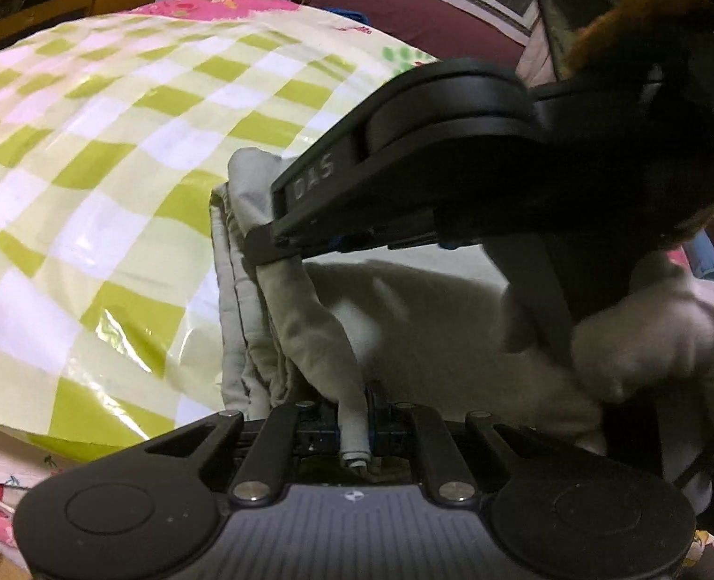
farther one between the spot at pixel x=206, y=459 and the spot at pixel x=98, y=296: spot at pixel x=98, y=296
distance between the spot at pixel x=498, y=438 and the spot at pixel x=239, y=199 (mm): 155
far object the spot at pixel x=506, y=200 vs the spot at pixel x=239, y=199: spot at pixel x=239, y=199
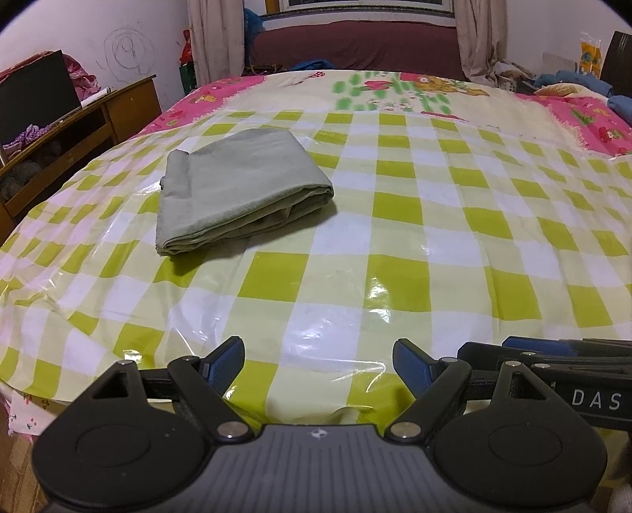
farther one between the spot at pixel x=343, y=412 and the spot at pixel x=375, y=165: spot at pixel x=375, y=165
distance between the spot at pixel x=375, y=165 and the spot at pixel x=100, y=266 (mm): 409
far object the spot at pixel x=130, y=126 vs the spot at pixel x=267, y=244: spot at pixel x=130, y=126
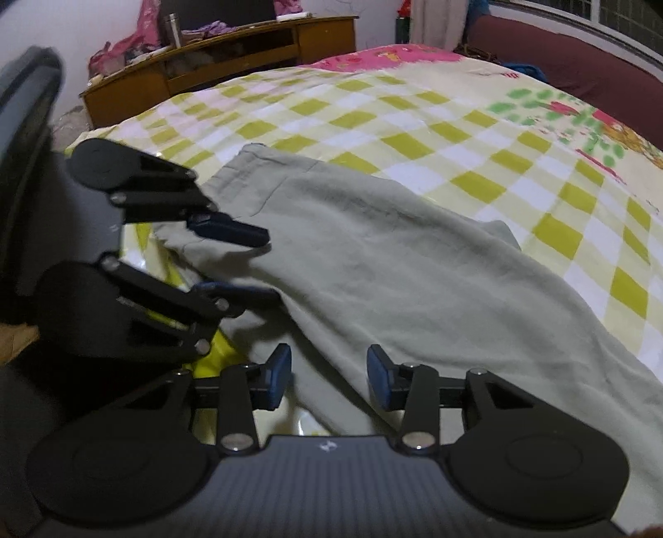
farther one between the spot at pixel x=284, y=65 and the spot at pixel x=275, y=106: spot at pixel x=284, y=65
distance between the spot at pixel x=378, y=311 and the spot at pixel x=382, y=176 (mm): 178
far object the spot at pixel x=123, y=335 vs the spot at pixel x=407, y=517: spot at pixel x=123, y=335
